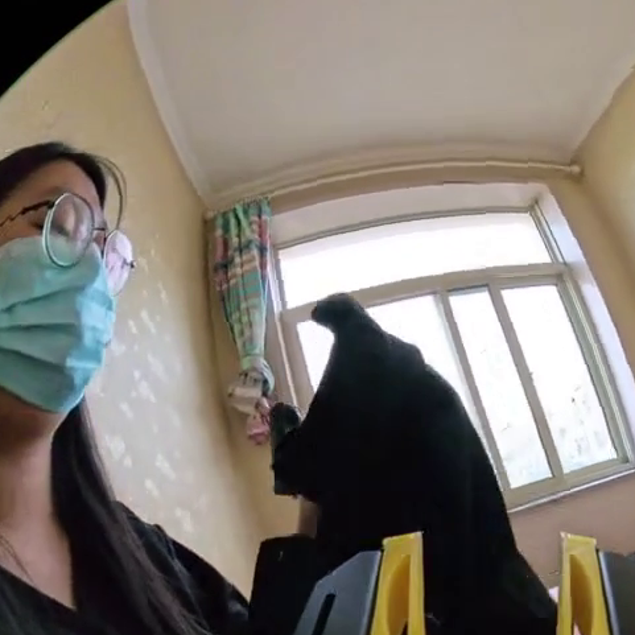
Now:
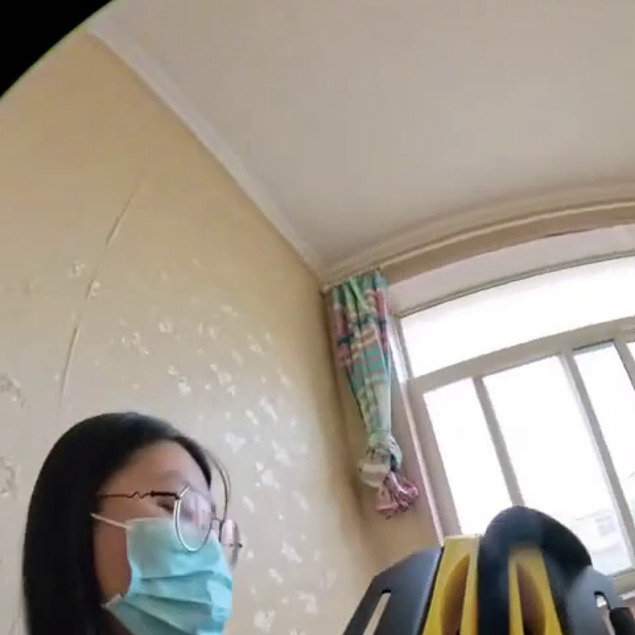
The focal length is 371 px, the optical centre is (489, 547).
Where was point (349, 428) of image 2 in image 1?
[219, 353]
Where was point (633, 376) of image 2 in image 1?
[503, 320]
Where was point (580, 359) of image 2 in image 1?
[454, 300]
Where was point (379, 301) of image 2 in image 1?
[262, 229]
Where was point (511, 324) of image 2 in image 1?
[391, 263]
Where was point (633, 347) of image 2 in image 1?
[505, 294]
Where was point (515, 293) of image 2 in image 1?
[398, 236]
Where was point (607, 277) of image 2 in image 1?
[489, 230]
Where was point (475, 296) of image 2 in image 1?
[359, 236]
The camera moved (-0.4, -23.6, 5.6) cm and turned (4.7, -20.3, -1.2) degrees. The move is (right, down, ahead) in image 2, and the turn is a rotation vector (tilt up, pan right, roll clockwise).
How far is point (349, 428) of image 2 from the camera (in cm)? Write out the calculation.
In image 1: (219, 353)
Lens distortion: too large to triangulate
Estimated depth: about 189.0 cm
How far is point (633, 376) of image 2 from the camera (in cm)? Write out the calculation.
In image 1: (503, 320)
Lens distortion: too large to triangulate
Estimated depth: about 188.6 cm
